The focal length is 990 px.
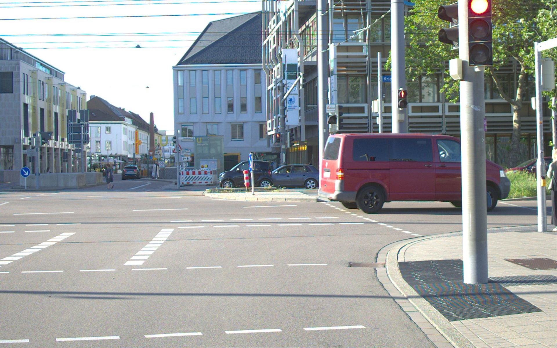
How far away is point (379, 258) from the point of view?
14.5 m

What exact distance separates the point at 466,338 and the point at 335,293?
109 inches

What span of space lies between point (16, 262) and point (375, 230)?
801 centimetres

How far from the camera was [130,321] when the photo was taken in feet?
30.3

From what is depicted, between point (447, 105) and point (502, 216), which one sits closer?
point (502, 216)

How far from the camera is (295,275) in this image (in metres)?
12.5

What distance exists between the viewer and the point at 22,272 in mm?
12797

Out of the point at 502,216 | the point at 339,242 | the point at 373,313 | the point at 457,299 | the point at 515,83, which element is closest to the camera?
the point at 373,313

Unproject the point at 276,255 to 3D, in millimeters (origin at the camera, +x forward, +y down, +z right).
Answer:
(14850, 1254, 0)

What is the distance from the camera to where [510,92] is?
204 ft

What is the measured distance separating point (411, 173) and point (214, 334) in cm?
1649

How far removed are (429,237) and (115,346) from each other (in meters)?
11.0

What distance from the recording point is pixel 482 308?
964 centimetres

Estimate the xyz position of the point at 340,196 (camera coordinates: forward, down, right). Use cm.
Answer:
(2412, 63, 155)

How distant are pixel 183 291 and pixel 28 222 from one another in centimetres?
1232

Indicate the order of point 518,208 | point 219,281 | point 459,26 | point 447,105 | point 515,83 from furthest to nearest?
point 515,83 → point 447,105 → point 459,26 → point 518,208 → point 219,281

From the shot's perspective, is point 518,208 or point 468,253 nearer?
point 468,253

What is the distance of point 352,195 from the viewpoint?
957 inches

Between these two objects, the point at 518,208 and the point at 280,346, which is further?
the point at 518,208

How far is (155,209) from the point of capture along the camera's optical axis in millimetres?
26064

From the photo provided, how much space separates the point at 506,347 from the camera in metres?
7.86

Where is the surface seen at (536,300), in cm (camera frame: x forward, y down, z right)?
(1012, 131, 264)

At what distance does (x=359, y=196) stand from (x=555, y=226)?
641cm
